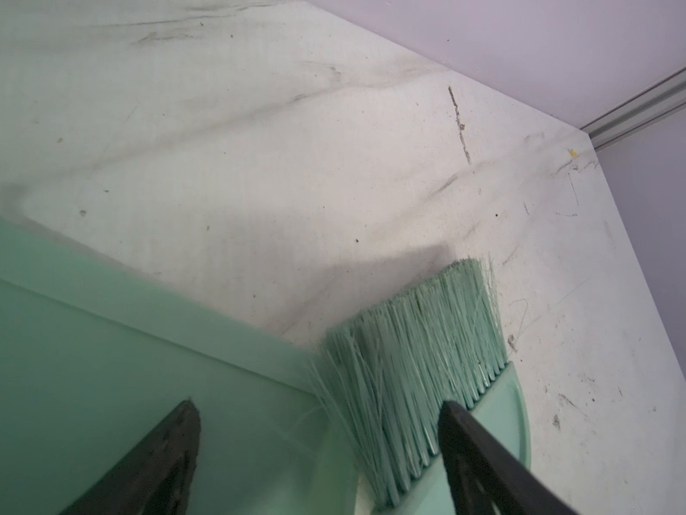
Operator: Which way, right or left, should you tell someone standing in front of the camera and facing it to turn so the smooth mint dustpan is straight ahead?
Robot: Right
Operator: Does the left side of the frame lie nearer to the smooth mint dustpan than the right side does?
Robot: Yes
